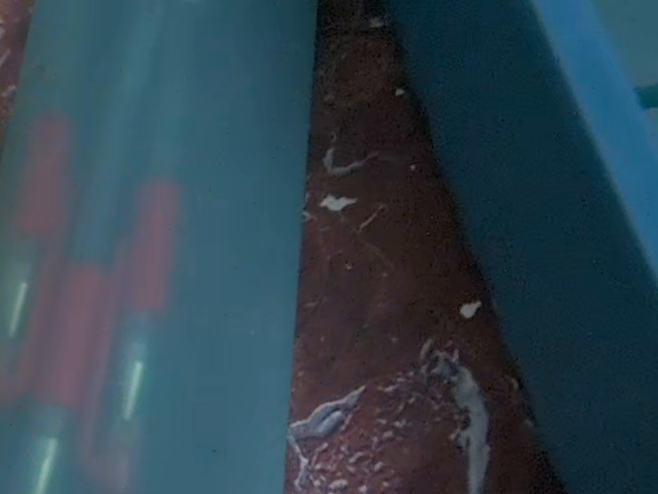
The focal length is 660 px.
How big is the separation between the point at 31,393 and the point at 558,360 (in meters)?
0.101

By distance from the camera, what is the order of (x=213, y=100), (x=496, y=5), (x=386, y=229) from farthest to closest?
(x=386, y=229)
(x=213, y=100)
(x=496, y=5)

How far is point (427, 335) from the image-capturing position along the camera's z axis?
6.97 inches

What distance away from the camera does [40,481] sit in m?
0.116

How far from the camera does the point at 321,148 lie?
0.192 metres

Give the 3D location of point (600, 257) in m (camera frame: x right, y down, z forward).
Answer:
(0.037, 0.003, 0.118)

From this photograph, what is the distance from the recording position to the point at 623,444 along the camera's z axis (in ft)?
0.412

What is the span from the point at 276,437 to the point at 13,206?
0.244ft

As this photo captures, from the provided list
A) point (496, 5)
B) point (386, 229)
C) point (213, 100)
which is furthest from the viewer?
point (386, 229)

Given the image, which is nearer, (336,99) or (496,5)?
(496,5)

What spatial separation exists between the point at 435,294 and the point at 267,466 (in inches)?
2.69

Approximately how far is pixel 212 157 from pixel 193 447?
0.202 ft

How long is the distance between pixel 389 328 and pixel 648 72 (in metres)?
0.070

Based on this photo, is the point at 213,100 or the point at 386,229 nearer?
the point at 213,100

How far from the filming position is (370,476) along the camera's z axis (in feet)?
0.522

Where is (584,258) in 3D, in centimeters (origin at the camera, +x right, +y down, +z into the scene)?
(3.7, 0.3, 12.4)

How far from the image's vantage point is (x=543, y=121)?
126 millimetres

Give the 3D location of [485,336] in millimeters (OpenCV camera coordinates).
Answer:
(35, 21, 181)

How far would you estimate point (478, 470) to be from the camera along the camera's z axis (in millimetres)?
166

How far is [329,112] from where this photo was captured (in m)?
0.198

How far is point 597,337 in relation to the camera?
12.5 cm

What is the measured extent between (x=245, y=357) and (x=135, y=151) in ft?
0.168
